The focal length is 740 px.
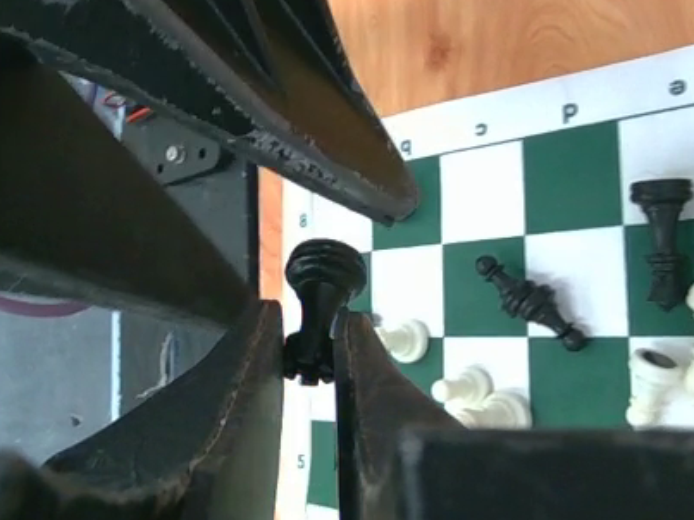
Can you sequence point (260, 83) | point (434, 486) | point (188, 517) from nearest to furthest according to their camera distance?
point (434, 486) → point (188, 517) → point (260, 83)

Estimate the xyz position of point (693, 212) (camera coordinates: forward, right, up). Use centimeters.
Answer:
(23.4, 10.9, 1.5)

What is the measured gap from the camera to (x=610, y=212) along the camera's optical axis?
251mm

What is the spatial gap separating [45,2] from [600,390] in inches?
8.45

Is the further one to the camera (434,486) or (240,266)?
(240,266)

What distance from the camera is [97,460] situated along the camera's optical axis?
74 millimetres

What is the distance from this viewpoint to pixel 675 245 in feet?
0.77

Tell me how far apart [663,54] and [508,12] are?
0.07m

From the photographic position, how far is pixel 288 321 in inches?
14.00

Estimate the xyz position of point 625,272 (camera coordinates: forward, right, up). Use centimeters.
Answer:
(24.6, 9.3, -0.4)

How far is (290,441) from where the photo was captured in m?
0.35

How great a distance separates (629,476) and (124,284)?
13.3cm

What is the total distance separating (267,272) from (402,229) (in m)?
0.09

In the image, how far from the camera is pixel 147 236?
0.532 feet

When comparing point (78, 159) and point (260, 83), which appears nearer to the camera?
point (260, 83)

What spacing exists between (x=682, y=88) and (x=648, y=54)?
0.060 feet

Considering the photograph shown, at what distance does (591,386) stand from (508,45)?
132 millimetres

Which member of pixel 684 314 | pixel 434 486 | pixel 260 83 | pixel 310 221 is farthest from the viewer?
pixel 310 221

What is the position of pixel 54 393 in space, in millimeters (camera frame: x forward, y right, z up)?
(503, -199, -90)

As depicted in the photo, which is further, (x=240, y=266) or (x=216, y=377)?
(x=240, y=266)

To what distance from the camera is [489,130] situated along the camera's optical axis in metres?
0.29

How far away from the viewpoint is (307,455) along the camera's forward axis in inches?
13.35

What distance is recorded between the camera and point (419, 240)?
30.5 centimetres
